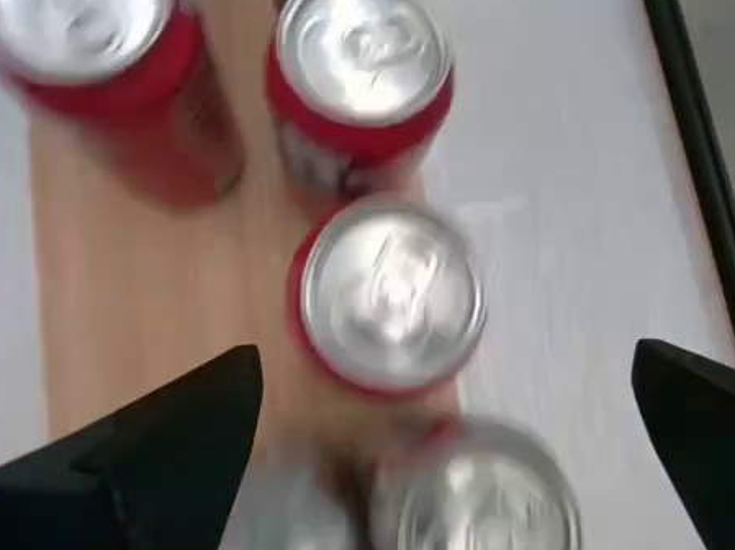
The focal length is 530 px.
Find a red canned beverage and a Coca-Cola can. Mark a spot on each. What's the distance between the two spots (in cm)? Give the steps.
Red canned beverage: at (359, 56), depth ≈ 15.8 cm
Coca-Cola can: at (472, 504), depth ≈ 14.5 cm
Gap in the image plane ≈ 13.3 cm
Depth gap = 15.8 - 14.5 = 1.3 cm
Straight-line distance = sqrt(gap in the image plane^2 + depth gap^2) = sqrt(13.3^2 + 1.3^2) = 13.4 cm
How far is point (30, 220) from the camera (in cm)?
39.8
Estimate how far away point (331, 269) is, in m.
0.151
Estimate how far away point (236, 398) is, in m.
0.095
